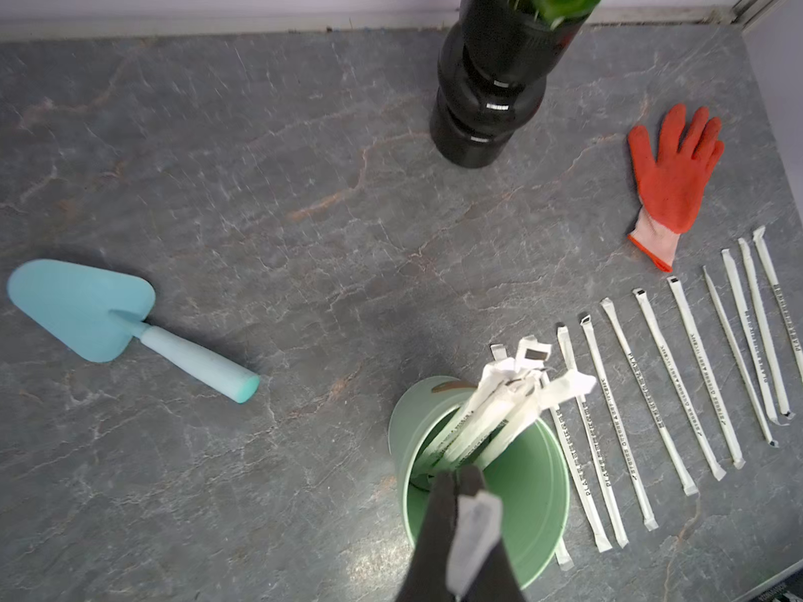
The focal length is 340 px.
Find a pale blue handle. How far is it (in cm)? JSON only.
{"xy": [212, 368], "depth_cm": 28.8}
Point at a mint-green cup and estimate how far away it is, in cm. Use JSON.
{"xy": [537, 500], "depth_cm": 23.1}
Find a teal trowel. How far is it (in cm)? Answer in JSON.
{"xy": [92, 306], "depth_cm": 28.9}
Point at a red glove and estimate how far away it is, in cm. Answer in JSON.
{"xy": [674, 176], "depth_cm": 44.4}
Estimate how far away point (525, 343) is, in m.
0.152
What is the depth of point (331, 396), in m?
0.332
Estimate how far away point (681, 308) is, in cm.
43.1
